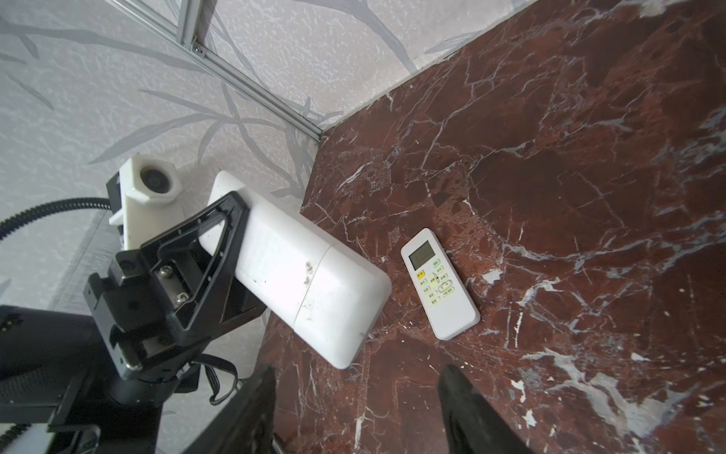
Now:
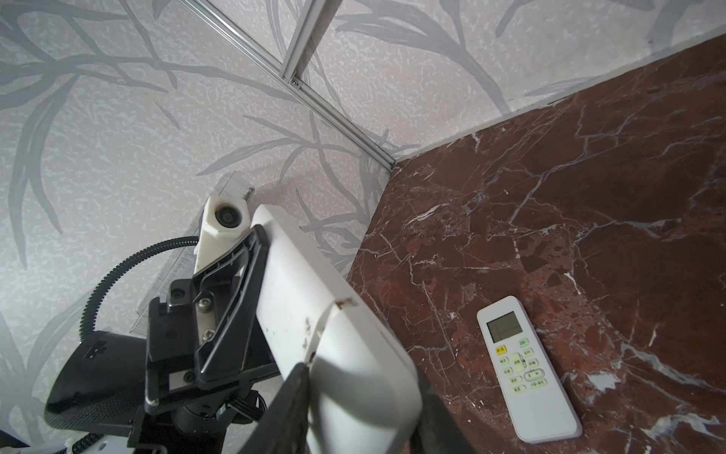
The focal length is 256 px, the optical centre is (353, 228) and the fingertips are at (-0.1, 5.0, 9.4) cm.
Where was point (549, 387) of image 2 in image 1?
[456, 291]
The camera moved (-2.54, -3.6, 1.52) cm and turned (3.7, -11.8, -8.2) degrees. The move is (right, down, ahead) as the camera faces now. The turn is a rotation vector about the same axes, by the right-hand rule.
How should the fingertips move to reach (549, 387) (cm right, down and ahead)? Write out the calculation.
Match in image 1: (456, 291)
Lens distortion: small, but non-square pixels can throw off triangulation
Estimated depth ≈ 24.5 cm
Right of the camera ≈ 18.9 cm
Down from the camera ≈ 14.2 cm
From the fingertips = (right, down, depth) - fingertips = (18.9, 14.2, 24.5) - (-0.1, 5.0, 9.4) = (19.0, 9.2, 15.1) cm
Would closing now pinch that exact spot? no
